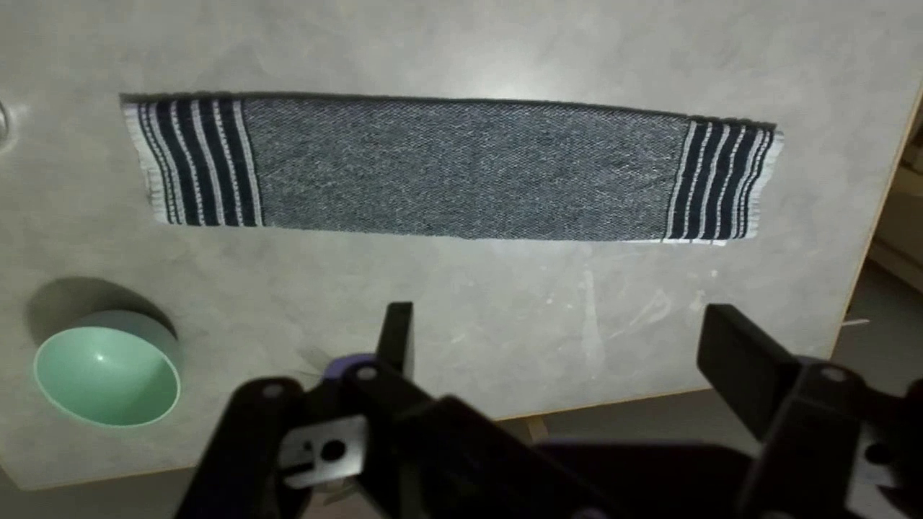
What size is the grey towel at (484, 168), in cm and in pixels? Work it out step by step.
Physical span ~ 68.5 cm
Endpoints: (140, 159), (768, 177)
Span in the image = sqrt((768 - 140)**2 + (177 - 159)**2) = 628 px
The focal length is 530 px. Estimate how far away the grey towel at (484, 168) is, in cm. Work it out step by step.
Depth = focal length * physical span / span in the image = 530 * 68.5 / 628 = 57.8 cm
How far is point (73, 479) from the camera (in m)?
0.788
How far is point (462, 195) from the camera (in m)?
0.588
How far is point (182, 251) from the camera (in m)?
0.611
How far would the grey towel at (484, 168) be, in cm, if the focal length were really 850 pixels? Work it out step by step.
Depth = focal length * physical span / span in the image = 850 * 68.5 / 628 = 92.7 cm
